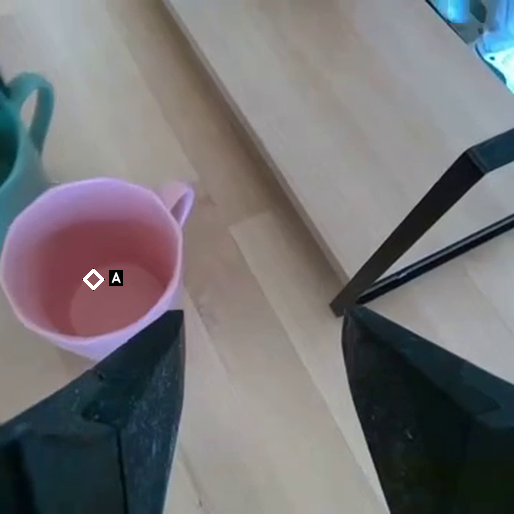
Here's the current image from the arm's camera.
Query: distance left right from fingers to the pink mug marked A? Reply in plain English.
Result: Probably 9.8cm left.
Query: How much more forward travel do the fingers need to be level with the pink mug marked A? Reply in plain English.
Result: 19.9cm ahead.
